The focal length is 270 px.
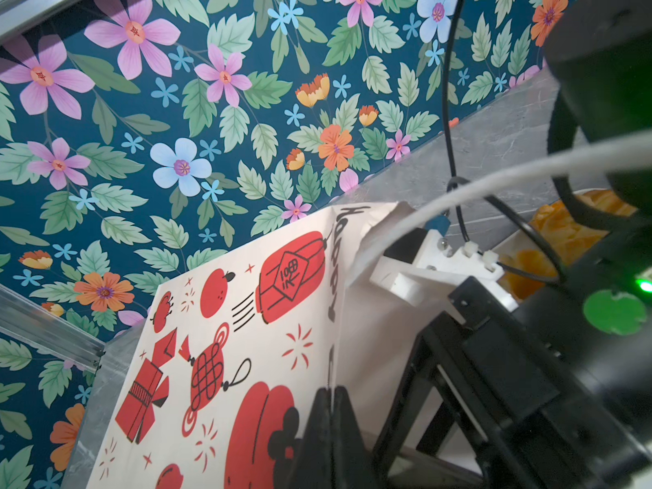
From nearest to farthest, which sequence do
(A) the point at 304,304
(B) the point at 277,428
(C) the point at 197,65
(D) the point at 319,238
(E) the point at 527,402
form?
(E) the point at 527,402
(B) the point at 277,428
(A) the point at 304,304
(D) the point at 319,238
(C) the point at 197,65

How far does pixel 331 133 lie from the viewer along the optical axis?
505mm

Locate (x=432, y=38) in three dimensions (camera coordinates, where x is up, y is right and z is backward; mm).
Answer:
(341, 190, -484)

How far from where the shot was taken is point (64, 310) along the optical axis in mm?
502

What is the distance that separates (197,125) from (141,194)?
140 millimetres

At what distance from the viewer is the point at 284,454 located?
0.341 feet

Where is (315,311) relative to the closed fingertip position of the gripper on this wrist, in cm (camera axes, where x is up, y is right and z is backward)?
(2.2, -0.7, -3.8)

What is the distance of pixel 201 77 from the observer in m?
0.406

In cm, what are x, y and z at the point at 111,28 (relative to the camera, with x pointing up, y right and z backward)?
(25.2, -26.5, -35.2)

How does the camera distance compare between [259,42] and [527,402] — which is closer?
[527,402]

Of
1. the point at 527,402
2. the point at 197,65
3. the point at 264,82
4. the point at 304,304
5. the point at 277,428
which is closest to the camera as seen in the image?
the point at 527,402

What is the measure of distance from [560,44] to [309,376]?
133 mm

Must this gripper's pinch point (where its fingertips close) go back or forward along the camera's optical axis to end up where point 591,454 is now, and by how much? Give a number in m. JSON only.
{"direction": "back", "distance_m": 0.028}

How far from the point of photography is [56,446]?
43.4cm

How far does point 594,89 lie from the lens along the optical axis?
0.072m

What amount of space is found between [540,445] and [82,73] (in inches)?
21.17

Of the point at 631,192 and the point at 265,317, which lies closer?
the point at 631,192

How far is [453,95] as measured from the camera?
1.793 feet

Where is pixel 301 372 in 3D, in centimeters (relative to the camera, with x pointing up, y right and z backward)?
(-5.1, -1.0, -11.7)

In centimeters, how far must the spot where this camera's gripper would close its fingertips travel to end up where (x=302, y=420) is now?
2.0

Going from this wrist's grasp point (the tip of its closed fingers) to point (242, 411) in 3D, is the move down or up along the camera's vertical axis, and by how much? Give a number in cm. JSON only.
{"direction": "down", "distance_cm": 2.4}

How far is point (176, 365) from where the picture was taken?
211 mm

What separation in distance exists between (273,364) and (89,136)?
1.462 feet

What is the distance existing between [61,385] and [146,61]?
0.521 m

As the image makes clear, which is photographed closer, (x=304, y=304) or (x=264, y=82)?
(x=304, y=304)

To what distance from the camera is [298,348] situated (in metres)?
0.127

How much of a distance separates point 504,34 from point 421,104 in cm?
19.8
